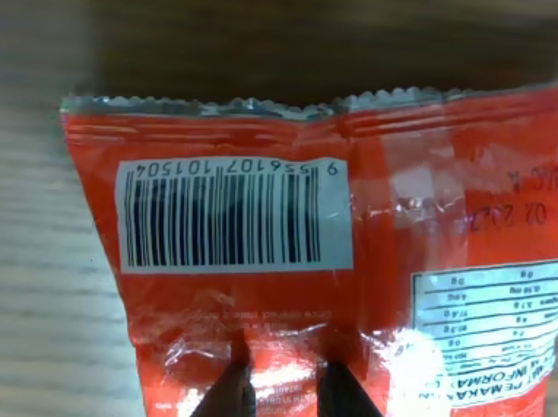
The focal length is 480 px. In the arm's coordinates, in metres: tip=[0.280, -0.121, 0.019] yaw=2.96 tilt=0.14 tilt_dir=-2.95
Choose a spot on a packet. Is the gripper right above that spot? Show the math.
Packet: at (453, 161)
Spot straight below the gripper: (278, 386)
Gap right in the picture ≈ 0.033 m
Gap up in the picture ≈ 0.045 m
Picture right, in the arm's axes = (cos(yaw), sin(yaw)) = (cos(2.96), sin(2.96)) = (-0.984, 0.181)
Picture up, in the arm's axes = (-sin(yaw), cos(yaw)) = (-0.181, -0.984)
Move = gap right × picture right + gap up × picture up = 0.033 × (-0.984, 0.181) + 0.045 × (-0.181, -0.984) = (-0.041, -0.038) m
Target = tip + move = (0.280, -0.121) + (-0.041, -0.038) = (0.239, -0.159) m
Distance to move = √((-0.041)² + (-0.038)²) = 0.056 m
Lined up (within 0.02 m)? 0.056 ≥ 0.02, so no
